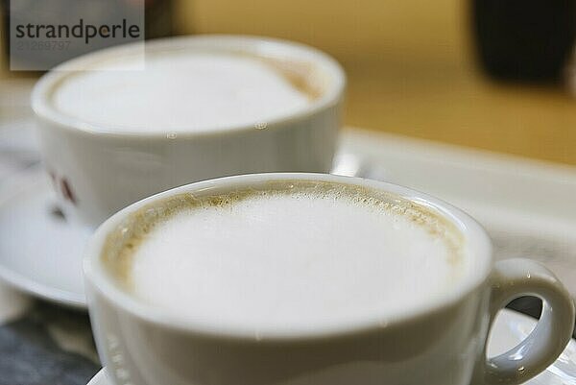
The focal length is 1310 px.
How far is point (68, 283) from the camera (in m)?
0.447
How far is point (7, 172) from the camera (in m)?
0.564
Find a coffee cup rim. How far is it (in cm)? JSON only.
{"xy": [297, 334], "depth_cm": 29.4}
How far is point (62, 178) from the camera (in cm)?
47.2
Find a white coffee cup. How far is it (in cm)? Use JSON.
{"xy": [184, 154], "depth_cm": 43.6}
